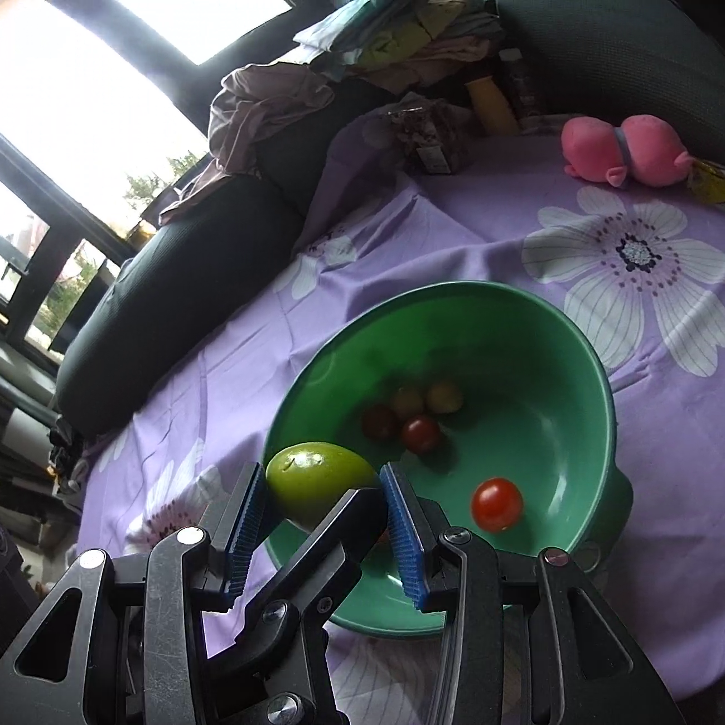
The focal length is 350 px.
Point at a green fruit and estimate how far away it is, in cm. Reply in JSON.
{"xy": [313, 479], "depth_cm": 10.7}
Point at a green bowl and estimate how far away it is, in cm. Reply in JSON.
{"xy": [598, 379], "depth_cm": 11.3}
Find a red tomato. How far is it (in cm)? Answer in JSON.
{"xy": [496, 503], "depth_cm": 16.1}
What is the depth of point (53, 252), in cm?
94.5
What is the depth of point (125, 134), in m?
0.867
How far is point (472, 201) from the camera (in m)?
0.361
